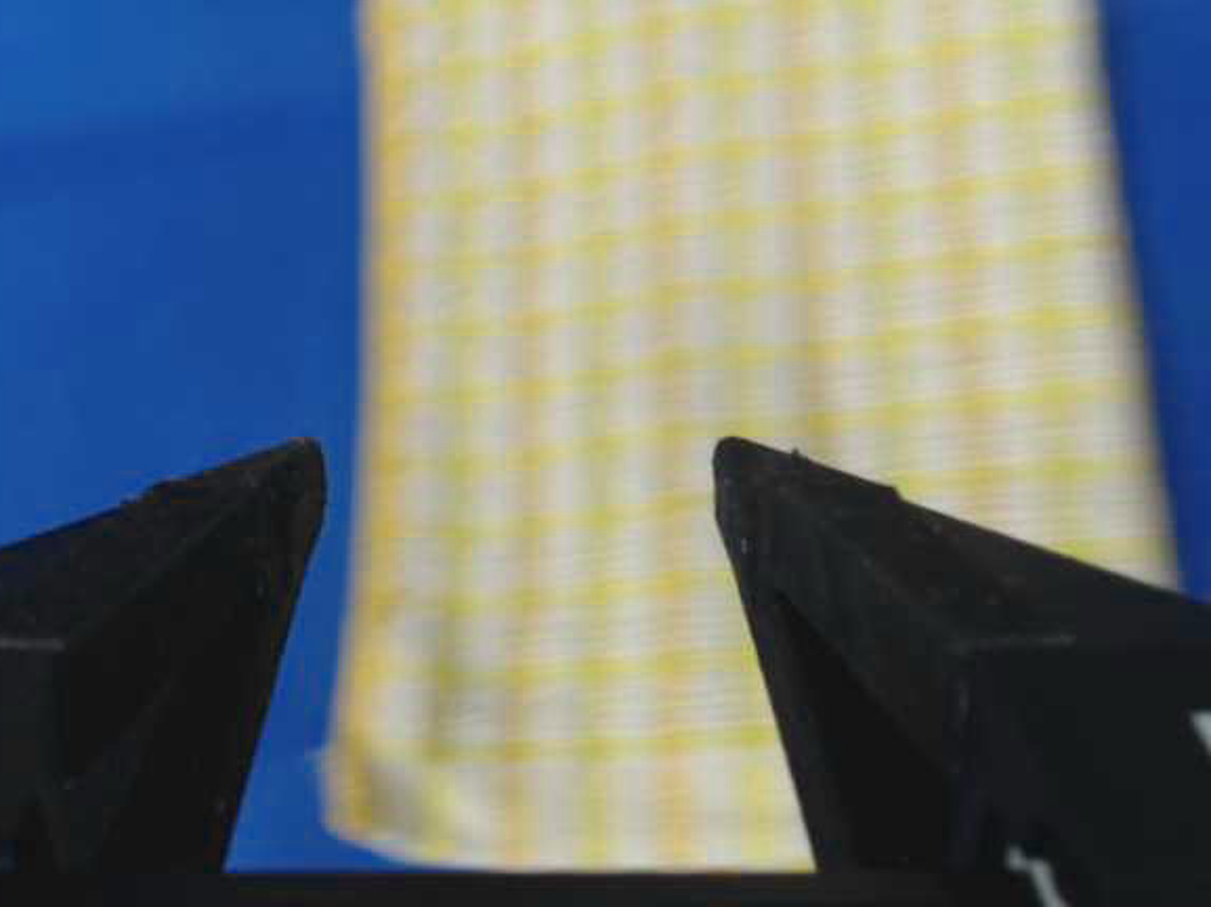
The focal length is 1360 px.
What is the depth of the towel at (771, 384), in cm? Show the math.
Real span ~ 14.0 cm
Opposite edges: (366, 384), (1144, 384)
Span in the image = 1144 - 366 = 778 px
Distance = focal length * real span / span in the image = 1360 * 14.0 / 778 = 24.5 cm
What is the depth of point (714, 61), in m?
0.260
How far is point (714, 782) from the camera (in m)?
0.229
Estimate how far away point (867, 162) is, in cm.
24.9
